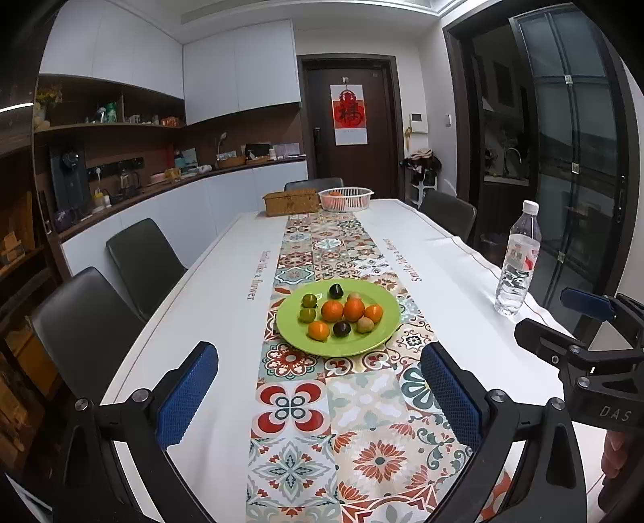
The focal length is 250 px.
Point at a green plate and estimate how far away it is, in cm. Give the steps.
Pixel: (294, 331)
Opposite edges: (276, 322), (399, 313)
Span in pixels = sqrt((399 - 276)^2 + (322 - 313)^2) = 123 px
Real span ≈ 21.4 cm
Depth = focal length * real span / span in pixels = 250 * 21.4 / 123 = 43.5 cm
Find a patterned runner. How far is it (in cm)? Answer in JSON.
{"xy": [352, 438], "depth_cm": 24.0}
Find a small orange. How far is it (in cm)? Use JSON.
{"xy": [374, 311], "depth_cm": 40.5}
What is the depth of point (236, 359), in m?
0.37
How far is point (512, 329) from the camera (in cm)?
34.7
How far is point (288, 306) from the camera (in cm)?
46.2
